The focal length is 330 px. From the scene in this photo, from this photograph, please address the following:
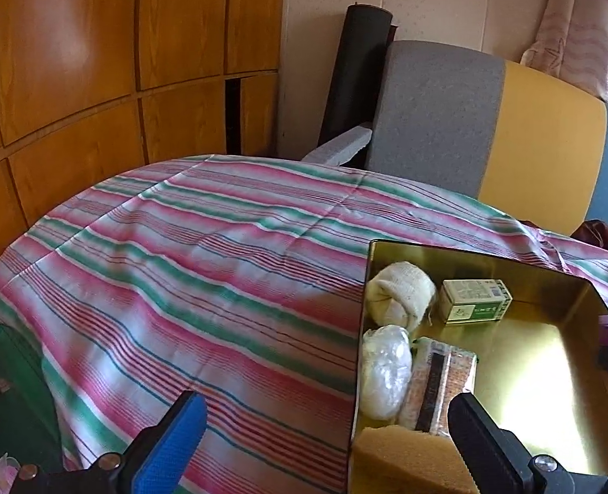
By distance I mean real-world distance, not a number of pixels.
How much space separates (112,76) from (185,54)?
26.6 cm

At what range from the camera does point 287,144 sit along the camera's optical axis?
1.46m

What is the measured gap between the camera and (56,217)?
1.583 feet

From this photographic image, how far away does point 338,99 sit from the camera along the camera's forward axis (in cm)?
107.0

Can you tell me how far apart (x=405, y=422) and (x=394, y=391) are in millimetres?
22

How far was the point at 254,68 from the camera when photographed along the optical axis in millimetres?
1118

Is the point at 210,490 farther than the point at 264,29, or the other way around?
the point at 264,29

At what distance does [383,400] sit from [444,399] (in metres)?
0.04

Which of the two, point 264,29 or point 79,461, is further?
point 264,29

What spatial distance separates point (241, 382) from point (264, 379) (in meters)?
0.02

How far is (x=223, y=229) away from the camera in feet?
1.37

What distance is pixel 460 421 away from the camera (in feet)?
0.28

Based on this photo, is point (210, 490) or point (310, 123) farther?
point (310, 123)

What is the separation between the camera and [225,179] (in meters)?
0.56

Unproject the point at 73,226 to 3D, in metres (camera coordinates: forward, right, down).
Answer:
(0.446, -0.387, -0.053)

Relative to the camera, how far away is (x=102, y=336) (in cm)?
24.6

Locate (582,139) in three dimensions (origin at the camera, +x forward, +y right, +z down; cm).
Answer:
(69.0, 84.0, -38.7)

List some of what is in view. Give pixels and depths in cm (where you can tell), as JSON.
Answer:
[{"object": "tan sponge", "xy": [413, 471], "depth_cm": 11.5}, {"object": "clear plastic bag", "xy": [384, 371]}, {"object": "green-white box", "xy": [474, 300], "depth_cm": 26.9}, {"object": "gold tray", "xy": [587, 371], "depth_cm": 22.2}, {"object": "cracker pack", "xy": [440, 381], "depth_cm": 20.1}]
